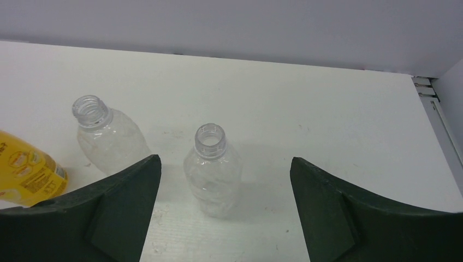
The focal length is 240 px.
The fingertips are 25 cm off the work surface.
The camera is 39 cm above the work surface.
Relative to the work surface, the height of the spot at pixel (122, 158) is 14 cm.
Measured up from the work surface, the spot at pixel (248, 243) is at 0 cm.
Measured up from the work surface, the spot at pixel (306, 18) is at 11 cm.
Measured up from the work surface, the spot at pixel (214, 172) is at 17 cm.
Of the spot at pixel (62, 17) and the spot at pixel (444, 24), the spot at pixel (444, 24) is higher.
